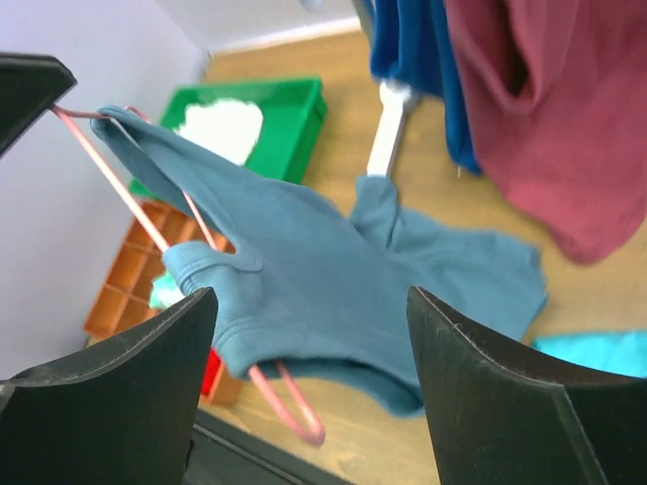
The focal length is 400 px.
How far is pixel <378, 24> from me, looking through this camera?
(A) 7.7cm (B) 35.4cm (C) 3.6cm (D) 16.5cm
B
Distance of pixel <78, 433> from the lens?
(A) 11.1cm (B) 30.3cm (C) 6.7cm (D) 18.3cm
C
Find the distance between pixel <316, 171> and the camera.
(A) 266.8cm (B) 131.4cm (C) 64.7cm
C
